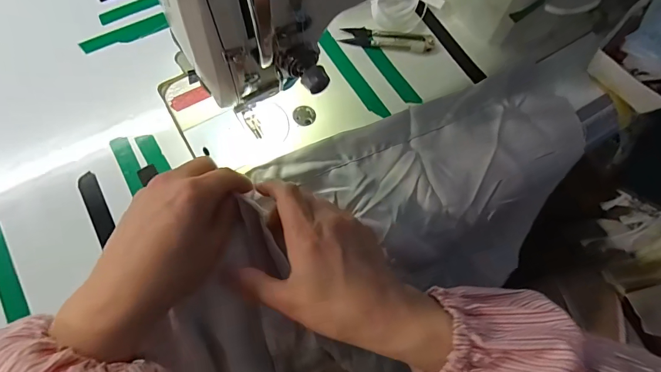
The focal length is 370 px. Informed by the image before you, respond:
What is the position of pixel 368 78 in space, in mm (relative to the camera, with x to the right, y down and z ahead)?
(41, -115, 402)

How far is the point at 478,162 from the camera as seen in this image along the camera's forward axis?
14.44 inches

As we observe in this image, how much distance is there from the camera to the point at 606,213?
582mm

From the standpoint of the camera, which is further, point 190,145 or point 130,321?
point 190,145

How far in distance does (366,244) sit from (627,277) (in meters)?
0.590

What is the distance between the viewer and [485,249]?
1.668 ft

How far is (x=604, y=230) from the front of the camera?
0.595m

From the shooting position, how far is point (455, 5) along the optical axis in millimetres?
420

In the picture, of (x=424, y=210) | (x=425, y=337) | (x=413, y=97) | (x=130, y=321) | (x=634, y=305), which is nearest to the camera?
(x=130, y=321)

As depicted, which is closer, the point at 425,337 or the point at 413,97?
the point at 425,337

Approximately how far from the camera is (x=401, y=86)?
40.1cm

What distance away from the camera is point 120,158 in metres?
0.358

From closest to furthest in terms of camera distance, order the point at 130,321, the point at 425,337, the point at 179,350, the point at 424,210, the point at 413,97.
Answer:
the point at 130,321 < the point at 425,337 < the point at 179,350 < the point at 424,210 < the point at 413,97

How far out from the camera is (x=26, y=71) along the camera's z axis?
1.921 ft

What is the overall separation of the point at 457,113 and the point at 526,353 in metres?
0.230

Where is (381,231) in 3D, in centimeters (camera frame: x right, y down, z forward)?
(4.5, 4.0, 33.3)

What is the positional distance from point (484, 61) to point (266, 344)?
364 millimetres

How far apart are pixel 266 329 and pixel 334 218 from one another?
0.116 meters

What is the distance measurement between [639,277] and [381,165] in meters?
0.527

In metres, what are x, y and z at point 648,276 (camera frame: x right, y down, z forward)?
(0.495, 0.141, 0.584)

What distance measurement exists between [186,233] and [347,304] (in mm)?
110

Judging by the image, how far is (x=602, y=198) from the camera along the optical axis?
58.3 centimetres
